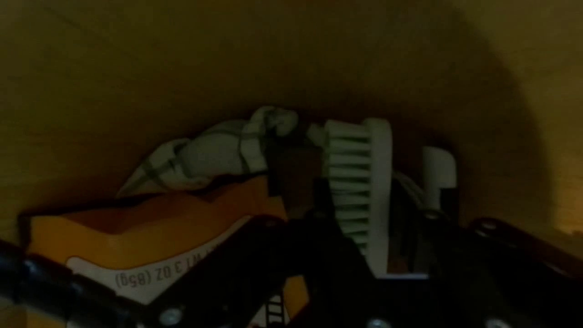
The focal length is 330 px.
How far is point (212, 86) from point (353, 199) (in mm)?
83

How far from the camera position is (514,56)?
97mm

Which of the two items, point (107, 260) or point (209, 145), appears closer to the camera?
point (107, 260)

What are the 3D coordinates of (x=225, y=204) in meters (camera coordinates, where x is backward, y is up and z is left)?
(-0.165, -0.019, 0.034)

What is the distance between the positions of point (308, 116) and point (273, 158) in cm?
3.4

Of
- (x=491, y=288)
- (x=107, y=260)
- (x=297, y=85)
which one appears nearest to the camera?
(x=491, y=288)

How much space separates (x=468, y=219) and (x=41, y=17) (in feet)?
0.679

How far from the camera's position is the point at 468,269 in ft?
0.296

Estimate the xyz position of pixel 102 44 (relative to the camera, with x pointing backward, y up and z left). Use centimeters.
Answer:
(-10.6, 3.8, 6.1)

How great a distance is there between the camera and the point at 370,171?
5.87 inches

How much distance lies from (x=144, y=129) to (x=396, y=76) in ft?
0.387

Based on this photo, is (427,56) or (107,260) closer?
(427,56)

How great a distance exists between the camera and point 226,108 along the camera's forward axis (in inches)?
7.03

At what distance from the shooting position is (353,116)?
19.5 centimetres

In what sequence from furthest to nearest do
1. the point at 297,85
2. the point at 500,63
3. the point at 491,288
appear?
the point at 297,85, the point at 500,63, the point at 491,288

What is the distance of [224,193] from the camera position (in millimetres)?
168

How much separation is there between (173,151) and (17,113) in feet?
0.223

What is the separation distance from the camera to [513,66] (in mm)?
101

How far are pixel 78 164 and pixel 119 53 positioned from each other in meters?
0.065

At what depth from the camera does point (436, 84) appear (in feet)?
0.427

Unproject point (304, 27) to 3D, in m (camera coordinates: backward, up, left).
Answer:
(-0.117, 0.048, -0.004)

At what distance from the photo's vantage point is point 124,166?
173 millimetres

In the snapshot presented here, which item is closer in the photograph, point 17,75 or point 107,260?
point 17,75
